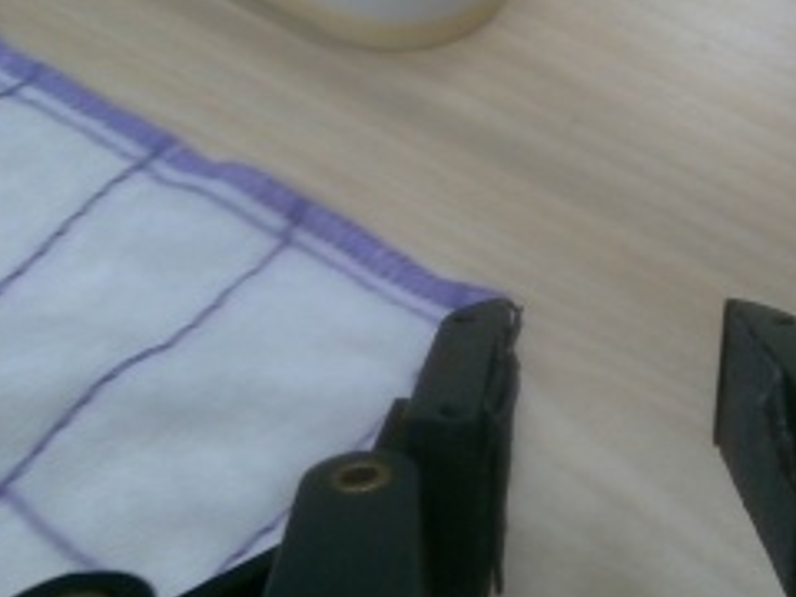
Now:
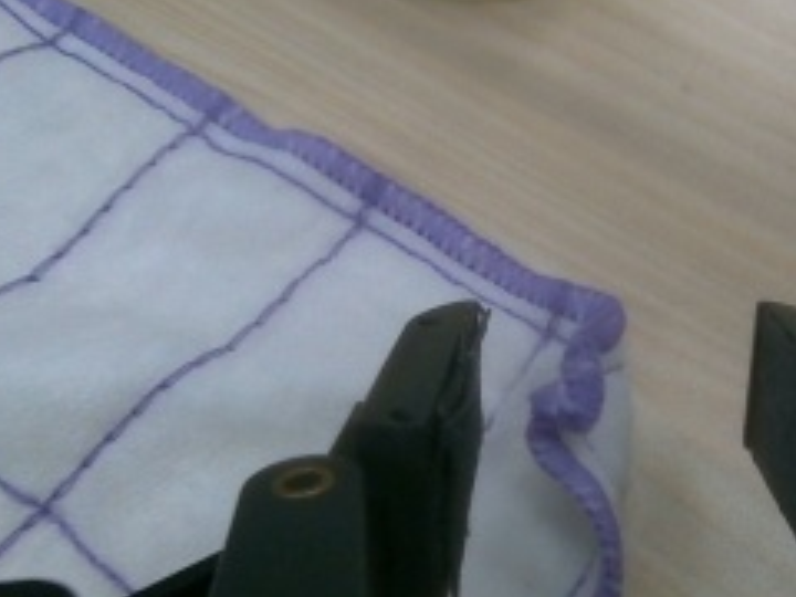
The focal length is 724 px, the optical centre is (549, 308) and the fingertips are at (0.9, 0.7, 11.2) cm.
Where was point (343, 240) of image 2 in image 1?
[271, 254]
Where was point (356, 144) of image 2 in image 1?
[283, 173]
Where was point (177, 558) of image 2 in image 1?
[117, 528]
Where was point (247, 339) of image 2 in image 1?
[183, 338]
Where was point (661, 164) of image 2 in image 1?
[553, 184]
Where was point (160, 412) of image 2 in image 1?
[105, 400]
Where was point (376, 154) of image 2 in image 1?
[301, 181]
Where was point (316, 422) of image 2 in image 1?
[245, 407]
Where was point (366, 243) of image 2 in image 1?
[292, 256]
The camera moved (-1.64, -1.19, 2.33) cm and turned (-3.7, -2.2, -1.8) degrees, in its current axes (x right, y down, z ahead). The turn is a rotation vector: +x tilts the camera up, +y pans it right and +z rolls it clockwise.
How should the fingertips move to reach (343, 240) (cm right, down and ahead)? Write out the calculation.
Match in image 1: (271, 254)
Lens distortion: small
With the camera's turn undone = (271, 254) rotated by (3.7, 2.2, 1.8) degrees = (303, 200)
Parallax in x = 303 − 343 = -40 px
Pixels from centre = 303 − 549 = -246 px
Depth = (focal length × move right − pixels from centre × move ahead) / parallax = (724 × (-1.64) − (-246) × 2.33) / (-40) = (-1187.36 − (-573.18)) / (-40) = -614.18 / (-40) = 15.4 cm
Right of the camera = (x − centre x) × depth / focal length = (343 − 549) × 15.4 / 724 = -4.4 cm
Down from the camera = (y − centre y) × depth / focal length = (240 − 308) × 15.4 / 724 = -1.4 cm
From the fingertips = (right, down, depth) − fingertips = (-4.4, -1.4, 15.4) − (0.9, 0.7, 11.2) = (-5.3, -2.1, 4.2) cm
Between the fingers? no
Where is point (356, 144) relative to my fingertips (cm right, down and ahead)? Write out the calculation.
Match in image 1: (283, 173)
Lens distortion: small
With the camera's turn undone = (283, 173) rotated by (3.7, 2.2, 1.8) degrees = (316, 118)
Parallax in x = 316 − 356 = -40 px
Pixels from centre = 316 − 549 = -233 px
Depth = (focal length × move right − pixels from centre × move ahead) / parallax = (724 × (-1.64) − (-233) × 2.33) / (-40) = (-1187.36 − (-542.89)) / (-40) = -644.47 / (-40) = 16.1 cm
Right of the camera = (x − centre x) × depth / focal length = (356 − 549) × 16.1 / 724 = -4.3 cm
Down from the camera = (y − centre y) × depth / focal length = (144 − 308) × 16.1 / 724 = -3.6 cm
From the fingertips = (right, down, depth) − fingertips = (-4.3, -3.6, 16.1) − (0.9, 0.7, 11.2) = (-5.2, -4.3, 4.9) cm
Between the fingers? no
